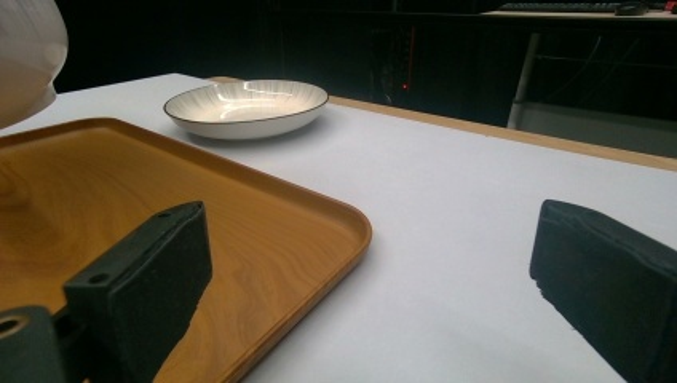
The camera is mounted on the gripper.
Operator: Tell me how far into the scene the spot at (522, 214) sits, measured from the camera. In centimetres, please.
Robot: It's roughly 24.1 centimeters from the lens.
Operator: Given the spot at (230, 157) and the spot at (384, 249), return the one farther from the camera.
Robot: The spot at (230, 157) is the more distant one.
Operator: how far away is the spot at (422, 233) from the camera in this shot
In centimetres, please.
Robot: It's about 22.2 centimeters away.
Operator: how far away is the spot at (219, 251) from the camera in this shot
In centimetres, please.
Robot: Approximately 20.3 centimeters.
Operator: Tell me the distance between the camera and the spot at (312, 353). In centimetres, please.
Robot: Maybe 14.8 centimeters.
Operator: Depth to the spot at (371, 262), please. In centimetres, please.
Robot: The depth is 19.9 centimeters.
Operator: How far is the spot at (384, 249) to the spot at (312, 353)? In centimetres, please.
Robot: It's about 8.0 centimeters.
